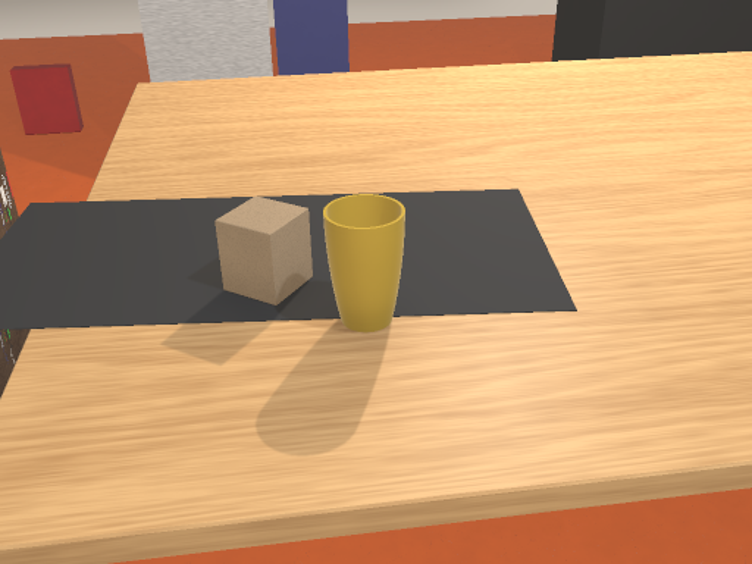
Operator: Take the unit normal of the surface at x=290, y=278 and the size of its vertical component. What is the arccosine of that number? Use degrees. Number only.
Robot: 90
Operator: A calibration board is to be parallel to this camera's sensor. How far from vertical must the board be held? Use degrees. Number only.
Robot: 30
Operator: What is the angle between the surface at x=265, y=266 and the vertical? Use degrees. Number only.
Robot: 0
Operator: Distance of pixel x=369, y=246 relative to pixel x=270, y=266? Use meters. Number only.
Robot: 0.127
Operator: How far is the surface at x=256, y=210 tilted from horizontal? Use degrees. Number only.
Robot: 0
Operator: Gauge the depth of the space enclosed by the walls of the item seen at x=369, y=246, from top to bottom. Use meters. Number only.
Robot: 0.112
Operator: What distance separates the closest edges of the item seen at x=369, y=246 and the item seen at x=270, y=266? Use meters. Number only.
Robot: 0.055
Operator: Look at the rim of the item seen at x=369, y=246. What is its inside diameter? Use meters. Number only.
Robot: 0.068
